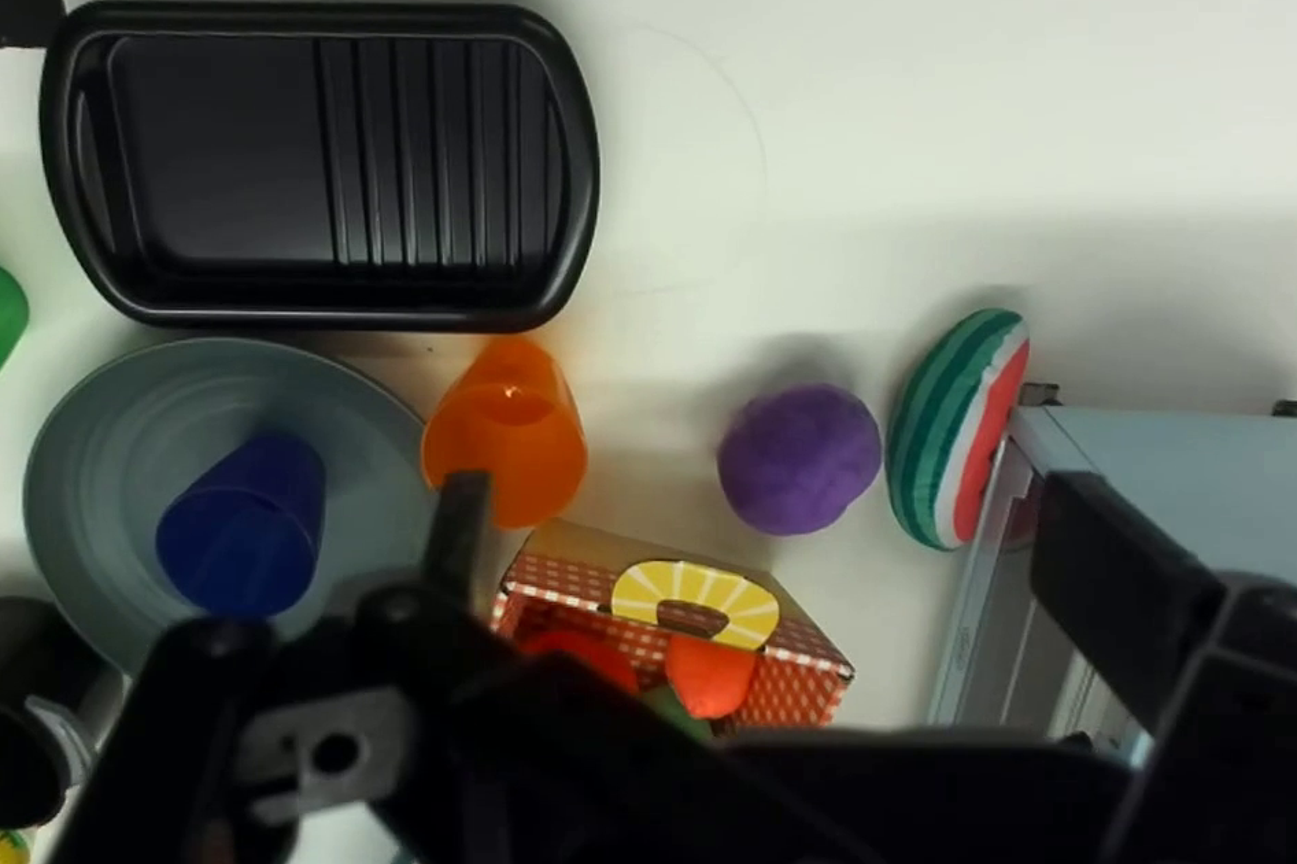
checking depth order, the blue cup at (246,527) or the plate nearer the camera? the blue cup
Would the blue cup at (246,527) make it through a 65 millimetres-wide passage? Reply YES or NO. NO
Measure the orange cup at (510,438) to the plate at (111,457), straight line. 225 millimetres
